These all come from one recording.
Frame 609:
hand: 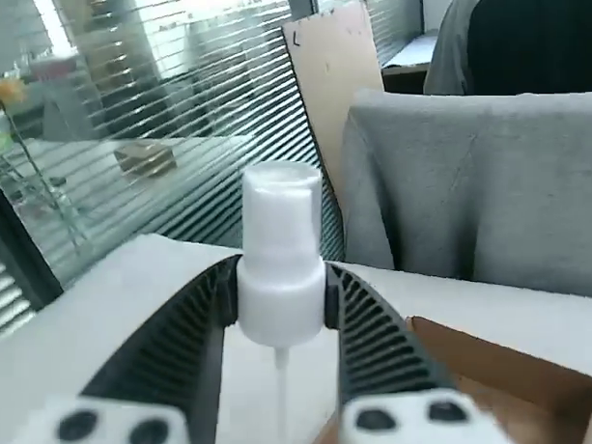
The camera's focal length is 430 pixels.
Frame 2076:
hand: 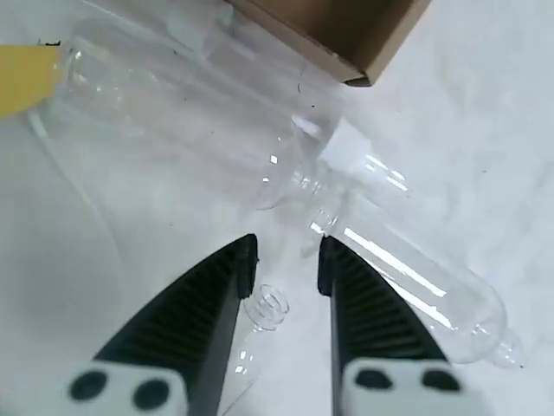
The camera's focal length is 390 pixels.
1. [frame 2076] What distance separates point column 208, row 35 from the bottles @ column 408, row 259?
14.1 cm
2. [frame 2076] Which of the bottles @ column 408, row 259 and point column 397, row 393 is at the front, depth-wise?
Point column 397, row 393
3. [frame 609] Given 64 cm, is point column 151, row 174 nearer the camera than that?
No
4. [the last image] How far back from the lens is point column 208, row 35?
16.9 cm
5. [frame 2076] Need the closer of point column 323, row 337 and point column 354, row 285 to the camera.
Point column 354, row 285
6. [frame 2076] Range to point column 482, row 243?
19.7 cm
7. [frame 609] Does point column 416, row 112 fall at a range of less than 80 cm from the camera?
Yes
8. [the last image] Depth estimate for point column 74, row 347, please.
21.0 cm
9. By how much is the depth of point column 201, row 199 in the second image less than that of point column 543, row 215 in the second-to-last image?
30.3 cm
